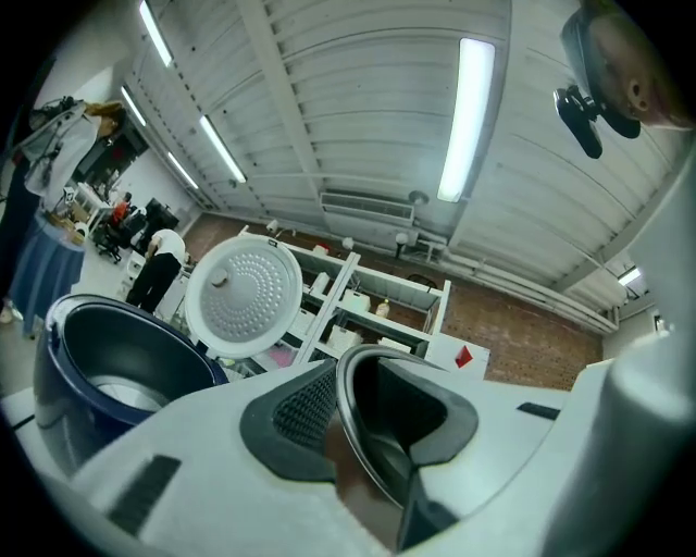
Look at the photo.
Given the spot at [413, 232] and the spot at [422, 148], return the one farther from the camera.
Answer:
The spot at [413, 232] is further away.
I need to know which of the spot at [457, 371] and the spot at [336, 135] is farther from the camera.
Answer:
I think the spot at [336, 135].
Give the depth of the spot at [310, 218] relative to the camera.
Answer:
It's 10.1 feet away.
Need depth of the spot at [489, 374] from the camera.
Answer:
It's 4.9 feet away.
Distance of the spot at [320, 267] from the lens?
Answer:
About 6.8 feet.
